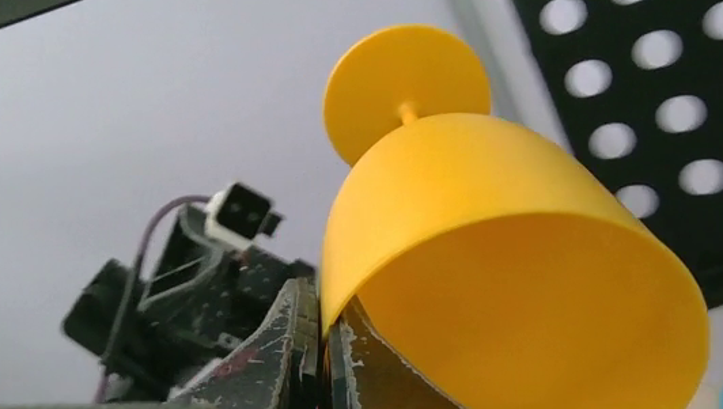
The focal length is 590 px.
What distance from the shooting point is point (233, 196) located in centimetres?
49.1

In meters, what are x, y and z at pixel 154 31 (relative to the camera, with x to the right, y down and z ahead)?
(-0.289, -0.240, 0.806)

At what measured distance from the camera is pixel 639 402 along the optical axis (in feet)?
0.46

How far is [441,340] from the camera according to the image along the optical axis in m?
0.17

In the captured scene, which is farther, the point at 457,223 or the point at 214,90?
the point at 214,90

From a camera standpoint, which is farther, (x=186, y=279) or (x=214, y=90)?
(x=214, y=90)

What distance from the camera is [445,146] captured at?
0.467 ft

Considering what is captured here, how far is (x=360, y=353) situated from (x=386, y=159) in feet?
0.21

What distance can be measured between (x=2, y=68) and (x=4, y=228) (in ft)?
0.68

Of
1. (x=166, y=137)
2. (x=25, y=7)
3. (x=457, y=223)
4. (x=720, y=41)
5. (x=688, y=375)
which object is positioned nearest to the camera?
(x=457, y=223)

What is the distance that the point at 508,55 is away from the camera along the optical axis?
2.986ft

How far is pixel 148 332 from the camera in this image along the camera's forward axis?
0.47 m

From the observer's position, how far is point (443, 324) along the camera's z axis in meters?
0.17

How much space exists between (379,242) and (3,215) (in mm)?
779

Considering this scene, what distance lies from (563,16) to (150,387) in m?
0.41

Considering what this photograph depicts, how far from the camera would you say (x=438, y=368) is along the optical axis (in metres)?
0.17

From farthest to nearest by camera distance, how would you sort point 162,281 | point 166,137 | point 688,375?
1. point 166,137
2. point 162,281
3. point 688,375

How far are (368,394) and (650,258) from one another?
8.9 centimetres

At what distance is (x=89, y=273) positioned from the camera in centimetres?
77.4

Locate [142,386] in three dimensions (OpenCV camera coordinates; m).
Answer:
(-0.180, 0.149, 0.471)

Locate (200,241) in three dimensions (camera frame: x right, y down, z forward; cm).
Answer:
(-11.1, 2.5, 40.2)

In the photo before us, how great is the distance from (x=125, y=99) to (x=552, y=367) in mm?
761
